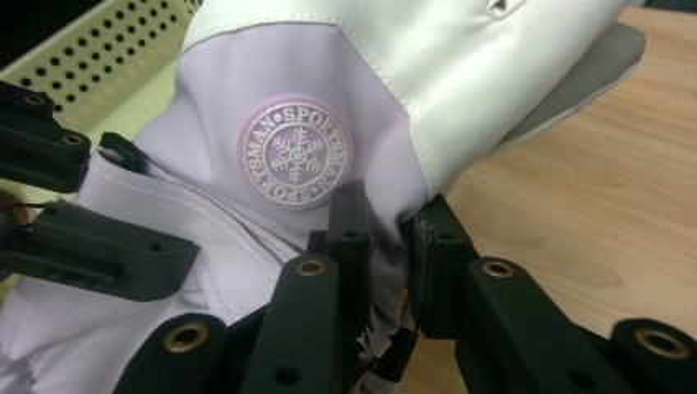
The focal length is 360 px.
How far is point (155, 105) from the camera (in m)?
0.375
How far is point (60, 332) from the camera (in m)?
0.092
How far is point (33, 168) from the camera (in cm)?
11.4
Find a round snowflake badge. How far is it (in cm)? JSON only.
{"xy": [296, 153], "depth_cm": 9.1}
